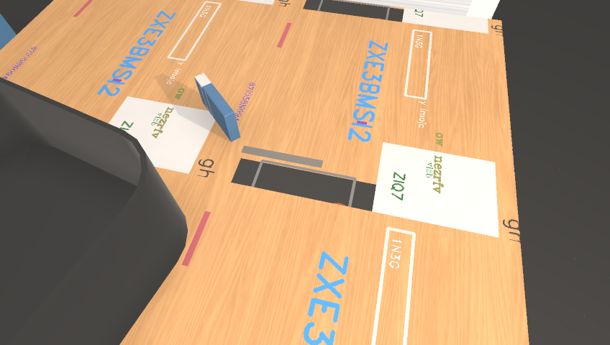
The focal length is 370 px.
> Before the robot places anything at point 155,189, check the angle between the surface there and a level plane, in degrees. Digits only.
90
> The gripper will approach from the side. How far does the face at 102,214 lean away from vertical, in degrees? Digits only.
90
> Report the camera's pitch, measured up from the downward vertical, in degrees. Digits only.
33
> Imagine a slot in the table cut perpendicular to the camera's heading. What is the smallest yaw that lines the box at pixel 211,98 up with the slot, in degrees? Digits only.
56
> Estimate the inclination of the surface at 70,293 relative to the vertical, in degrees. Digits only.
0
